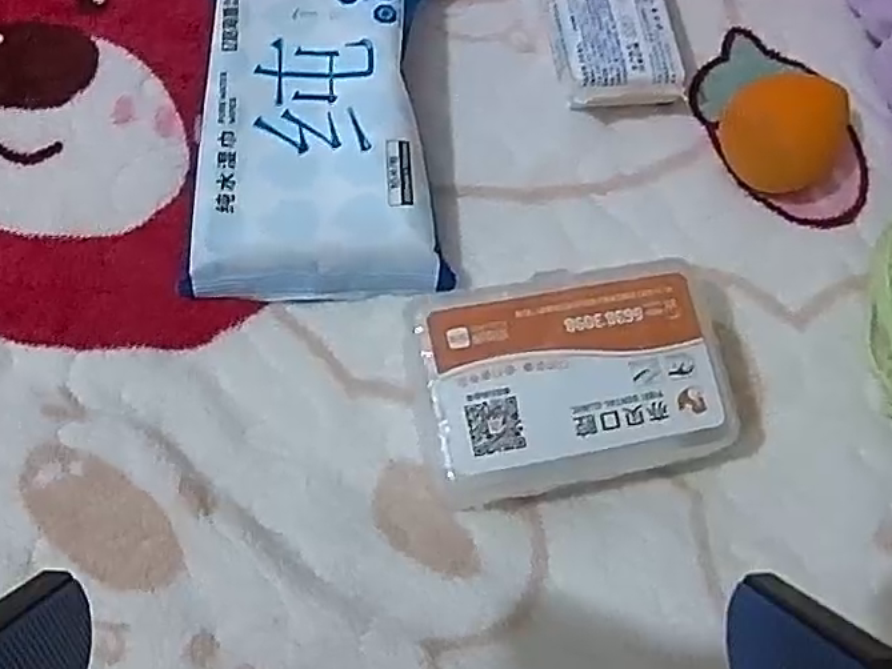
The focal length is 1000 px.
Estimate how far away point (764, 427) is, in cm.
30.4
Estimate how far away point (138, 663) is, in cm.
26.7
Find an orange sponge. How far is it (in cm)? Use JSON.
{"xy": [786, 127], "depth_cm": 30.8}
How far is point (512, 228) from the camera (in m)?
0.322
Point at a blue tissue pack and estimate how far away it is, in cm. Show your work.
Pixel: (311, 168)
Edges: (199, 138), (416, 131)
Size in the image = √((416 - 199)² + (138 - 131)²) = 217 px
Physical size ≈ 6.8 cm
Depth = focal length × physical size / size in the image = 1000 × 6.8 / 217 = 31.3 cm
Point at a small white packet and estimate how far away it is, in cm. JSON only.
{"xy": [615, 48], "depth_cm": 32.5}
